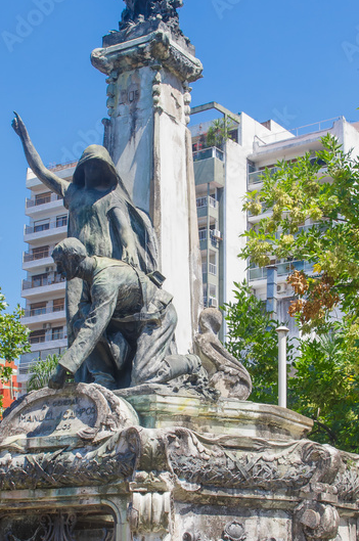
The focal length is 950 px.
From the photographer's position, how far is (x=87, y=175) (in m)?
9.84

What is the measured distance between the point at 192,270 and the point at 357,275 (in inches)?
222

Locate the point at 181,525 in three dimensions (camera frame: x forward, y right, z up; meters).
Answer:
(7.67, 0.02, -2.10)

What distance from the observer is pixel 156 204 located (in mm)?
10052

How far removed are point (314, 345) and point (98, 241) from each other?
9.32 m

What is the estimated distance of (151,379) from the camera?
28.7 feet

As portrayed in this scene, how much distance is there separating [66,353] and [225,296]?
41185mm

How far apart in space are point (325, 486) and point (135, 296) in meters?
2.57

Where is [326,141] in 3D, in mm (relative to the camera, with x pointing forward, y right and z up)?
(17098, 2620, 2285)

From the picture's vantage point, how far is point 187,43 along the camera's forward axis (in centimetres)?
1090

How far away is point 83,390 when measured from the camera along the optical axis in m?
8.19

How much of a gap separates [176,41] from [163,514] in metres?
5.60

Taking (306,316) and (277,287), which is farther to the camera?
(277,287)

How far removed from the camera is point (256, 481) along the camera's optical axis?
7929 millimetres

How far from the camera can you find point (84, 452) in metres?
7.76

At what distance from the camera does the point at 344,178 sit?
1666cm

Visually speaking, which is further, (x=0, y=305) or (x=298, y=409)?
(x=0, y=305)

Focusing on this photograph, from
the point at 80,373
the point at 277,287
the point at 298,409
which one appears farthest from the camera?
the point at 277,287

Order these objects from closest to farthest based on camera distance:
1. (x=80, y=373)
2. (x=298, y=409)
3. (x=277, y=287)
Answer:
(x=80, y=373) < (x=298, y=409) < (x=277, y=287)

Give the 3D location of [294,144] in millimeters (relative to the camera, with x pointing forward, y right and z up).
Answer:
(52450, 6256, 6849)

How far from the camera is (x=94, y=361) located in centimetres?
937

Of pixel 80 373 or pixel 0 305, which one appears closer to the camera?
pixel 80 373

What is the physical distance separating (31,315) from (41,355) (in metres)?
3.60
